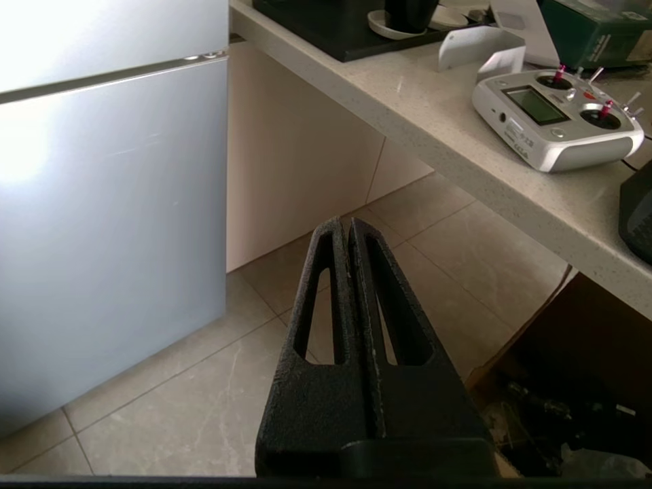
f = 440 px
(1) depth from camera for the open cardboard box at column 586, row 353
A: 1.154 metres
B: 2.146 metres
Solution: A
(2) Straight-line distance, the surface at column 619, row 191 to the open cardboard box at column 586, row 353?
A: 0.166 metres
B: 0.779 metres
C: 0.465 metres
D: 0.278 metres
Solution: B
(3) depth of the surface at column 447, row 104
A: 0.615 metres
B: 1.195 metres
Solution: A
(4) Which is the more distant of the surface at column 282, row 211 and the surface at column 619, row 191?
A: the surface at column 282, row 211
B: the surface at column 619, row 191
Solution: A
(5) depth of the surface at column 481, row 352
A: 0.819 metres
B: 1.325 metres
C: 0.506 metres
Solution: B
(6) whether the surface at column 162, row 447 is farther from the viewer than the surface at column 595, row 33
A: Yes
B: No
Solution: A
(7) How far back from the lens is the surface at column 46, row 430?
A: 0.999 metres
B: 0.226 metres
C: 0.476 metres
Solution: A
